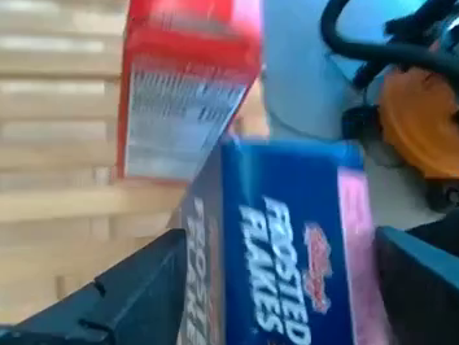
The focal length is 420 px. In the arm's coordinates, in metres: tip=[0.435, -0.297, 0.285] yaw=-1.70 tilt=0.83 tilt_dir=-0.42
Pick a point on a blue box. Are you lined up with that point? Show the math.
Blue box: at (276, 276)
Going straight down, the gripper lands at: (287, 243)
Offset right in the picture ≈ -0.008 m
Offset up in the picture ≈ -0.012 m
Picture right, in the arm's axes = (cos(yaw), sin(yaw)) = (cos(-1.70), sin(-1.70)) = (-0.129, -0.992)
Picture up, in the arm's axes = (-sin(yaw), cos(yaw)) = (0.992, -0.129)
Move = offset right × picture right + offset up × picture up = -0.008 × (-0.129, -0.992) + (-0.012) × (0.992, -0.129) = (-0.011, 0.009) m
New position = tip + move = (0.435, -0.297) + (-0.011, 0.009) = (0.424, -0.288) m
Distance to move = √((-0.011)² + 0.009²) = 0.014 m
Lined up (within 0.02 m)? 0.014 < 0.02, so yes
